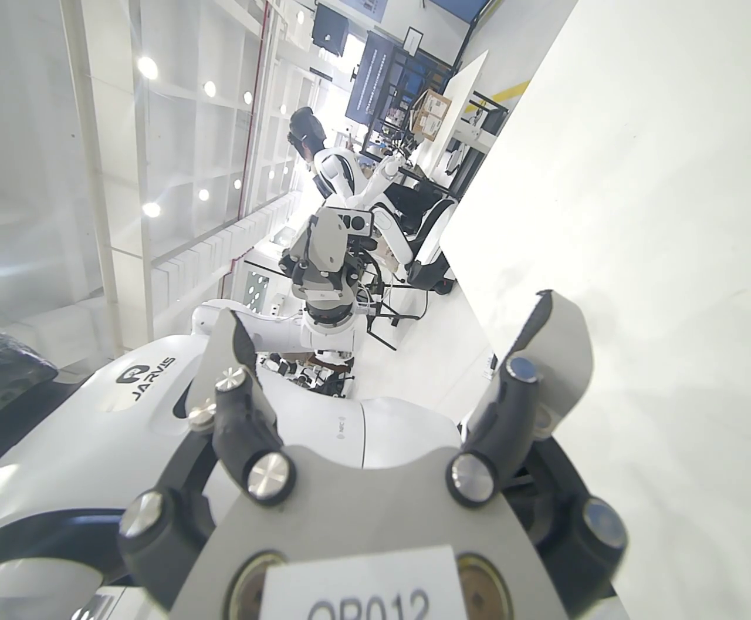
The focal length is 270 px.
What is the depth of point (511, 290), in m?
0.373
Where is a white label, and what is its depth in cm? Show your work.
Location: (415, 584)
Endpoints: (264, 582), (459, 582)
Apparent size = 459 - 264 = 195 px
Actual size ≈ 3.3 cm
Depth = focal length × actual size / apparent size = 270 × 3.3 / 195 = 4.6 cm
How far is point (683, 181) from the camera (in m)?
0.217
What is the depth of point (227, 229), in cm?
473.5
